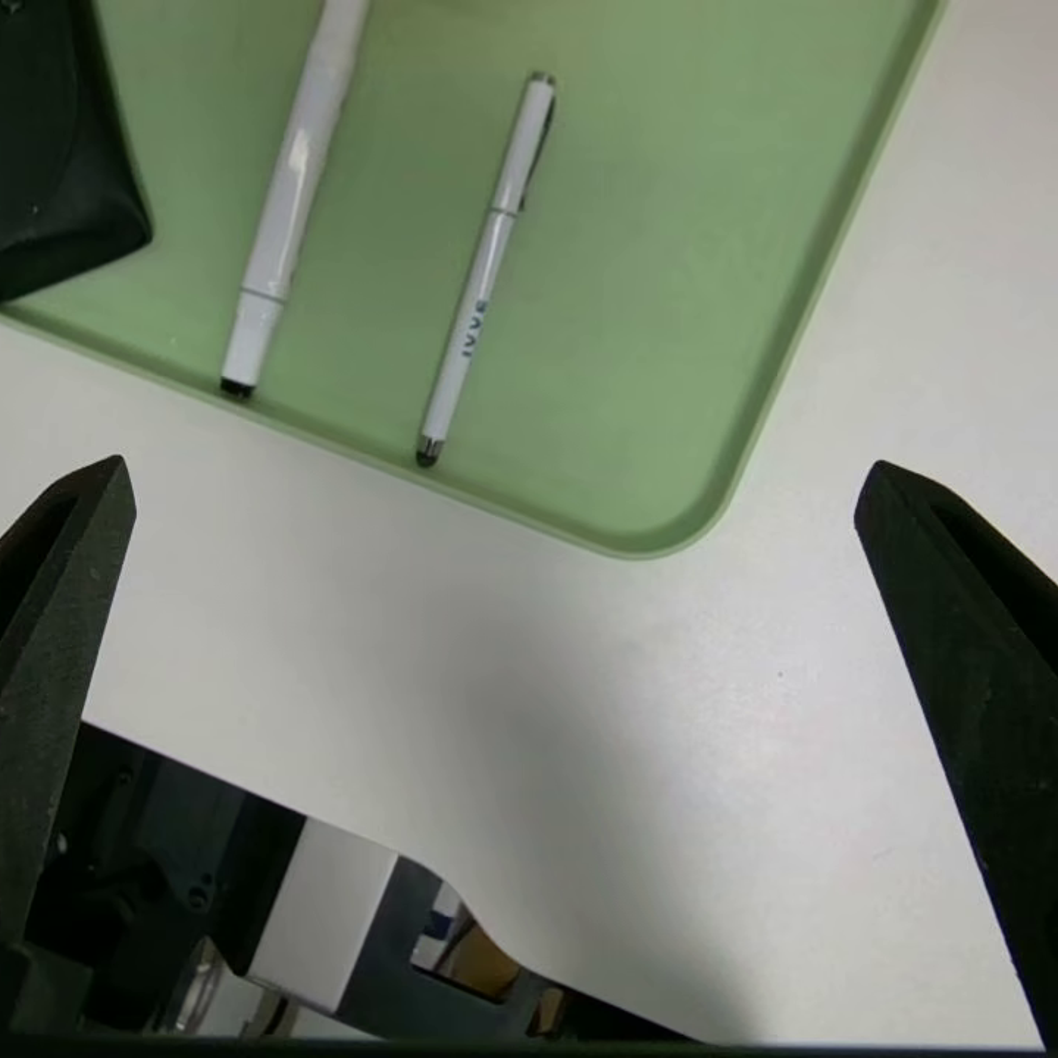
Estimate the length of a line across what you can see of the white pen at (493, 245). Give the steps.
True size ≈ 14.2 cm
Endpoints: (424, 467), (547, 74)
Size in the image = √((547 − 424)² + (467 − 74)²) = 412 px
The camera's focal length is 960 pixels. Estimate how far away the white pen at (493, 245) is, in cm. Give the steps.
Distance = focal length × true size ÷ size in the image = 960 × 14.2 ÷ 412 = 33.1 cm
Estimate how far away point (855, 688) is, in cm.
34.9
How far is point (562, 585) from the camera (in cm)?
35.7
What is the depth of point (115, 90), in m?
0.348
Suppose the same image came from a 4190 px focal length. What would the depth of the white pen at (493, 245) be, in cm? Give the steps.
Distance = focal length × true size ÷ size in the image = 4190 × 14.2 ÷ 412 = 144.4 cm
